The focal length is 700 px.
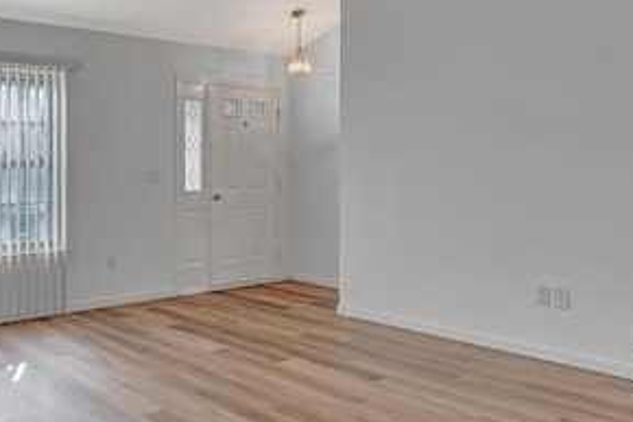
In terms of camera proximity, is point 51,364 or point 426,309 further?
point 426,309

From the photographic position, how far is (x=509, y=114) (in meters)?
5.03

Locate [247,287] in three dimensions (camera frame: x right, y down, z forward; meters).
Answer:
(-0.73, 0.77, 7.22)

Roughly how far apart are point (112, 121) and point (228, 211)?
1.62 meters

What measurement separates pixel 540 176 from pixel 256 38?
10.4 ft

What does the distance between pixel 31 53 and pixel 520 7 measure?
3.71 metres

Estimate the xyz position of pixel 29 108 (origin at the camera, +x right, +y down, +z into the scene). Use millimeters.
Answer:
(-2350, -833, 5373)

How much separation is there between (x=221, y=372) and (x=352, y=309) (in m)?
1.83

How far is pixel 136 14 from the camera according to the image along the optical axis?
5.69m

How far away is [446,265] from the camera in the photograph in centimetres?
539

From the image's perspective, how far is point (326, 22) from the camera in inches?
276

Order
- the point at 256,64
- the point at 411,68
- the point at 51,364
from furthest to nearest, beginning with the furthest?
the point at 256,64, the point at 411,68, the point at 51,364

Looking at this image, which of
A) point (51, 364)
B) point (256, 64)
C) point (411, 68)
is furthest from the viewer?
point (256, 64)

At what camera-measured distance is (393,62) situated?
219 inches

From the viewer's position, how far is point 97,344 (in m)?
4.83

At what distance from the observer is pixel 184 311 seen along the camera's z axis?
5.99m

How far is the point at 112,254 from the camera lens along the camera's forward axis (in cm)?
607

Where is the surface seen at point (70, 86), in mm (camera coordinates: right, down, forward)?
(-2093, -1056, 5637)

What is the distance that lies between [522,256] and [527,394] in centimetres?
108

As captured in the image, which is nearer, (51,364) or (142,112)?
(51,364)

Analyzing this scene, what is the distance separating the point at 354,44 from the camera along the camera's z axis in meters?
5.77

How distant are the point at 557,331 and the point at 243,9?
357cm
